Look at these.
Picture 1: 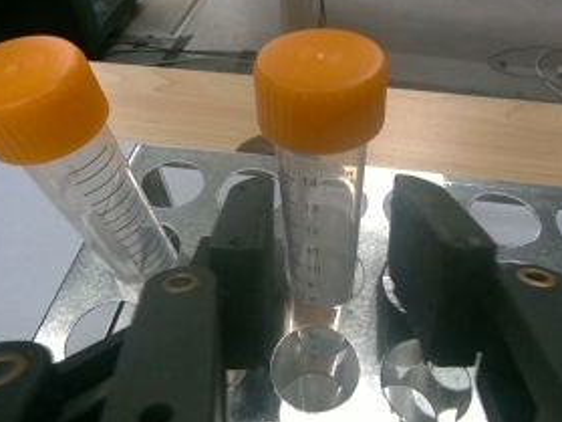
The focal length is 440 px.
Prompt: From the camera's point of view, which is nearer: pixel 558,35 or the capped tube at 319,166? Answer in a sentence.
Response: The capped tube at 319,166 is in front.

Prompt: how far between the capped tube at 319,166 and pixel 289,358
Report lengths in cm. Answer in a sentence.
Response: I'd say 3.8 centimetres.

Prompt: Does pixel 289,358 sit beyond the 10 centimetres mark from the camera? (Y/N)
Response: N

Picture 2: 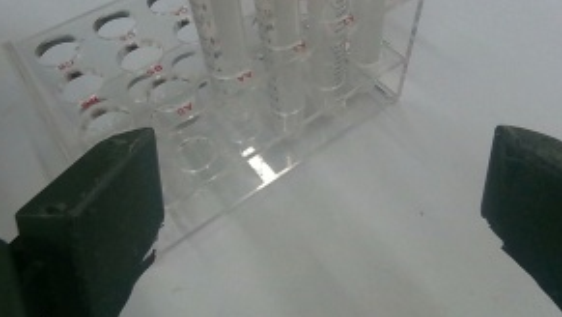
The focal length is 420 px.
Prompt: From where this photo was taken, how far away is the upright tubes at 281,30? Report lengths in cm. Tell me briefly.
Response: Looks like 15.4 centimetres.

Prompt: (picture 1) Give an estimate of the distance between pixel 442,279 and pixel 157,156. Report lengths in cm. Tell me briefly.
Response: 9.5 centimetres

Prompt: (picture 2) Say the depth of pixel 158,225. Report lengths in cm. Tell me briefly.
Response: About 9.6 centimetres from the camera.

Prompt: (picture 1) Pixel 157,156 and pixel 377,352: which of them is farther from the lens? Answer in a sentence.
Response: The more distant is pixel 157,156.

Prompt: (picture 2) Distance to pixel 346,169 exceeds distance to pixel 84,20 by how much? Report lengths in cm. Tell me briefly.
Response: Looks like 3.3 centimetres.

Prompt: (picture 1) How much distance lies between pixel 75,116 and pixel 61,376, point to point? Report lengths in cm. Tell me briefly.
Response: Around 3.9 centimetres.

